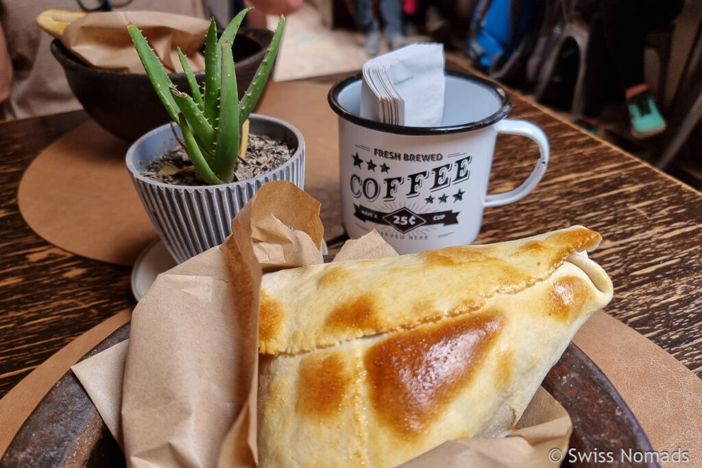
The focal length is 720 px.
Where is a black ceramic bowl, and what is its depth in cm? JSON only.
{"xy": [138, 92], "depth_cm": 50.0}
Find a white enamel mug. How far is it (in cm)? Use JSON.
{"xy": [428, 166], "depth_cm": 39.5}
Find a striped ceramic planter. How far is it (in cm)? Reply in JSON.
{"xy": [205, 202], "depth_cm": 37.7}
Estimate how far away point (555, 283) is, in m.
0.307
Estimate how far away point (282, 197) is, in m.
0.349
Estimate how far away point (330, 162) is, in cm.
55.5
